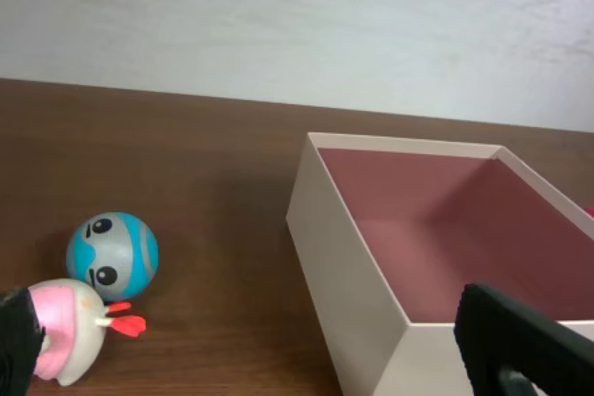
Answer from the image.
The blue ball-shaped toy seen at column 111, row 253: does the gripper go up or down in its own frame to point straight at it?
down
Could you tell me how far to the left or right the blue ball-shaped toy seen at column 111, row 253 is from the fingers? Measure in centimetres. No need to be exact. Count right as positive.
-9
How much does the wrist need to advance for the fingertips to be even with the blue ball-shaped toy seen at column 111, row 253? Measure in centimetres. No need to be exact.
14
